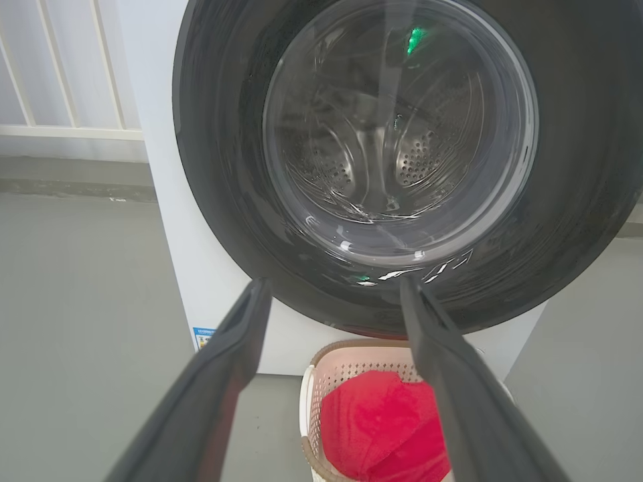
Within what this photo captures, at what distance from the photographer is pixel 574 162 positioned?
0.357 metres

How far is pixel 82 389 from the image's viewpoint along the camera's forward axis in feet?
1.834

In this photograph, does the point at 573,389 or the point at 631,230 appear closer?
the point at 573,389

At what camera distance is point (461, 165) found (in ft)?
1.409

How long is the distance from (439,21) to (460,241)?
0.879 ft

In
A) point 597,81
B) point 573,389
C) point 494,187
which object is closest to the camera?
point 597,81

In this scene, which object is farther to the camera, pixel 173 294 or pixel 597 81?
pixel 173 294

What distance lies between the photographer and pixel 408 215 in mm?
473

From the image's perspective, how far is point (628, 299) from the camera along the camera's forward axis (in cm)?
95.7

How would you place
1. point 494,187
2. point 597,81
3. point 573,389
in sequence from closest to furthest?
point 597,81 → point 494,187 → point 573,389

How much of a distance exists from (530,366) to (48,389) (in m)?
0.954

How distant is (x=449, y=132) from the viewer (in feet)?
1.352

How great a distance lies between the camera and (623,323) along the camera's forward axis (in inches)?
33.67

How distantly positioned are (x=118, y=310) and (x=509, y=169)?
31.16 inches

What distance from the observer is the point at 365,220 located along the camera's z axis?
1.552ft

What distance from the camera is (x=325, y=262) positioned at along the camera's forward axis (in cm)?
46.3

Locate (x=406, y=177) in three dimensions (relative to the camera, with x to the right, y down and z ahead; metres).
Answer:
(0.119, -0.087, 0.449)

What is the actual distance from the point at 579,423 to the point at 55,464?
2.979ft

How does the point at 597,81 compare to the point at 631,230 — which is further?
the point at 631,230

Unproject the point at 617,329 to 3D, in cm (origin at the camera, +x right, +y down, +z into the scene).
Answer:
(82.7, 24.5, 83.4)

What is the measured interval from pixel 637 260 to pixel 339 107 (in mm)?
1469

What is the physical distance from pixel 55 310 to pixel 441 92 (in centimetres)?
84.7

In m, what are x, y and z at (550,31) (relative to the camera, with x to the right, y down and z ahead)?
(0.224, -0.206, 0.307)
